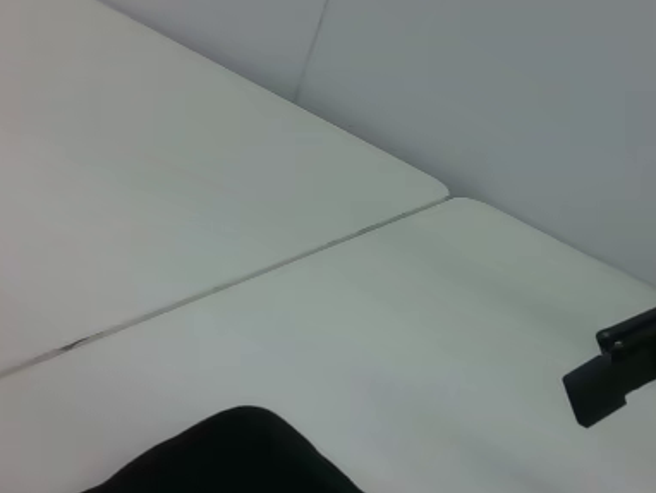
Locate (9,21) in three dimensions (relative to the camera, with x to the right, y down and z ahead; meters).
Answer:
(-0.258, -0.183, 0.856)

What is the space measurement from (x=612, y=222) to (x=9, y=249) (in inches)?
18.83

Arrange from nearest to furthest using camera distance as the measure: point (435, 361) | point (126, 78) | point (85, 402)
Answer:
point (85, 402), point (435, 361), point (126, 78)

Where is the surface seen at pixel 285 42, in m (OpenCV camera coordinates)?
(-0.037, -0.180, 0.919)

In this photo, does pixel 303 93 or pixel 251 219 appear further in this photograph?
pixel 303 93

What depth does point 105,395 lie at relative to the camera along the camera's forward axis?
0.459 m

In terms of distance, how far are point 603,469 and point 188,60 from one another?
0.543 metres

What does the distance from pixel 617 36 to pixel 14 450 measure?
0.560 m

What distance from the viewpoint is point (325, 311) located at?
0.597m

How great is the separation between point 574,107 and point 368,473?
437mm

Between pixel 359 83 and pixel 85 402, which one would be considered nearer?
pixel 85 402

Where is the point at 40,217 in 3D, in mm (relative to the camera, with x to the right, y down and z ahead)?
(-159, -16, 582)

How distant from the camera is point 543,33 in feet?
2.666

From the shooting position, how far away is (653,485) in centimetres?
54.7

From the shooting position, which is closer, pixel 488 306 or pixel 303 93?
pixel 488 306

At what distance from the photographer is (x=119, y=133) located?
729 mm

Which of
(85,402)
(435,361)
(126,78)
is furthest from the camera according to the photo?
(126,78)

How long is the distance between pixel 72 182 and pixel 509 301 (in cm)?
29.2

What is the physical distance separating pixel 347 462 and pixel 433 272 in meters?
0.246

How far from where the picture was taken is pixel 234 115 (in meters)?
0.838

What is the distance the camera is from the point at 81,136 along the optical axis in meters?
0.700

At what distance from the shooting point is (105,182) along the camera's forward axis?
0.648 meters

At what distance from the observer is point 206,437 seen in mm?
427
